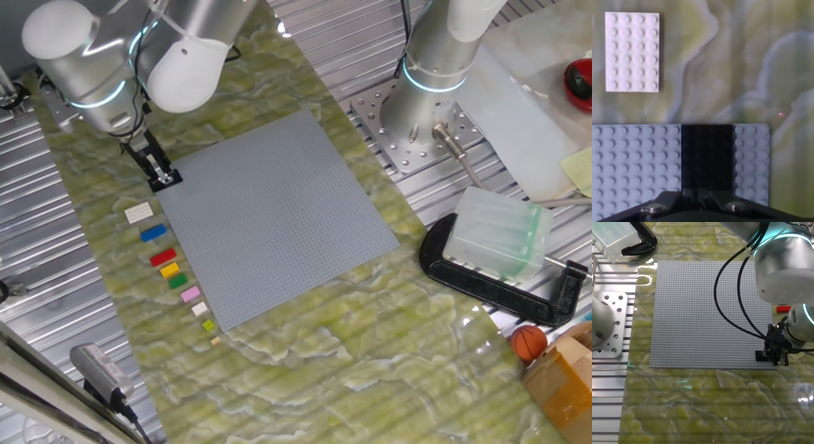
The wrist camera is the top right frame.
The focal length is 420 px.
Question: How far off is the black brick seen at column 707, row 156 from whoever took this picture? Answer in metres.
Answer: 0.263 metres

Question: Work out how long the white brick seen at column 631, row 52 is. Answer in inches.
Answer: 1.9 inches

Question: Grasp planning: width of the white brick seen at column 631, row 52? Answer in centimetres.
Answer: 3.2 centimetres

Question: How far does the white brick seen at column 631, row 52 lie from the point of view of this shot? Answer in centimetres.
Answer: 25.4 centimetres

